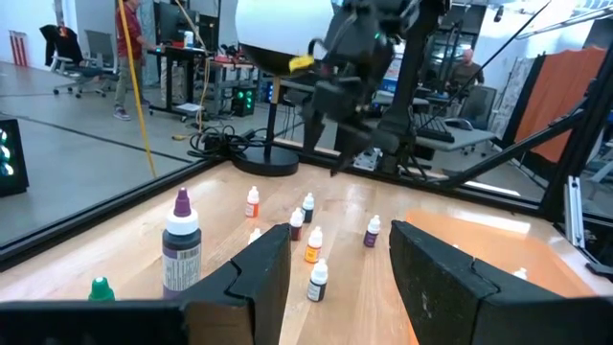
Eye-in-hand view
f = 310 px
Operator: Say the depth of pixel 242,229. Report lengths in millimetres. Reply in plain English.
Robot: The camera sees pixel 242,229 at a depth of 457 mm.
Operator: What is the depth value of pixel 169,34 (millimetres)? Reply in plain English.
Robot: The estimated depth of pixel 169,34 from the camera is 4042 mm.
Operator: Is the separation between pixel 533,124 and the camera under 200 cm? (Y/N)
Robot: N
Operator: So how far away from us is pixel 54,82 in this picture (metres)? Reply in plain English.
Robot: Relative to the camera, pixel 54,82 sits at a depth of 5.00 m.
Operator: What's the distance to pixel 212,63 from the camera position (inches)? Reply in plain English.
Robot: In camera coordinates, pixel 212,63 has a depth of 165 in.
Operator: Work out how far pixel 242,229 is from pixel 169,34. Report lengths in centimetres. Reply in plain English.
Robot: The distance separating pixel 242,229 and pixel 169,34 is roughly 444 cm.
